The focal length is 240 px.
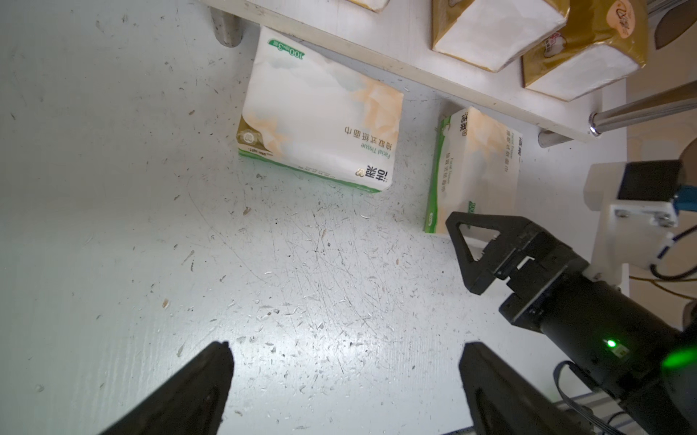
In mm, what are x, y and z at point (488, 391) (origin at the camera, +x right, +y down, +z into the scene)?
(46, 53, 79)

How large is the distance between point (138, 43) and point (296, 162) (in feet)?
0.51

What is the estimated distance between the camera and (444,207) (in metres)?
0.27

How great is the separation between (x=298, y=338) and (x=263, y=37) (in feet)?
0.80

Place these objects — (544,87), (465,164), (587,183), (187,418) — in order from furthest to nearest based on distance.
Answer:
(544,87) > (465,164) > (587,183) > (187,418)

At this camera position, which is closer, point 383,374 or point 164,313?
point 164,313

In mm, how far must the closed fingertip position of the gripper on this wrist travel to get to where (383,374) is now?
208

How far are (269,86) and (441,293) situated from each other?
10.97 inches

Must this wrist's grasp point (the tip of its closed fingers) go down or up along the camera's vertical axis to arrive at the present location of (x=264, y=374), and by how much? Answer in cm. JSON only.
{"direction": "down", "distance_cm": 8.5}

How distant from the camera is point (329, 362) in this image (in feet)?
0.80

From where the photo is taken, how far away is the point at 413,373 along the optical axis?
0.921 ft

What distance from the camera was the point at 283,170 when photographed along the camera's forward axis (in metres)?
0.24

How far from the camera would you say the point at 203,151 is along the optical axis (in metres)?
0.21

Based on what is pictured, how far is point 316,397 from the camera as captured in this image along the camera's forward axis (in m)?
0.24

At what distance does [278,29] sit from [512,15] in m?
0.18

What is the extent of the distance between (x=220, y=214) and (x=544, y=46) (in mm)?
357

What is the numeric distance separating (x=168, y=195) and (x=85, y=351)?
120 mm

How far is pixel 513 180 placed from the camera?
0.28 meters

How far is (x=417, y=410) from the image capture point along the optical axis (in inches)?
11.07

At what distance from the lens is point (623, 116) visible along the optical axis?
11.82 inches

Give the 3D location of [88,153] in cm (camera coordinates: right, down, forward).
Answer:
(-19.6, -4.5, 18.3)

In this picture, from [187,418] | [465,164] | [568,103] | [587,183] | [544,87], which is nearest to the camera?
[187,418]

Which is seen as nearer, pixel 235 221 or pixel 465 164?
pixel 235 221

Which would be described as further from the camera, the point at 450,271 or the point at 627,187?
the point at 450,271

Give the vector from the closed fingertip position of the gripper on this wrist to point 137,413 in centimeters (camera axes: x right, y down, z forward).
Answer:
(-5.4, -0.3, -3.3)

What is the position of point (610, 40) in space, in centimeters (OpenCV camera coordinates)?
(22.9, -14.4, 21.1)

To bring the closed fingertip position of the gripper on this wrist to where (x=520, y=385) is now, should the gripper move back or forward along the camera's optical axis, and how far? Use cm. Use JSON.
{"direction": "back", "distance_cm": 2.6}
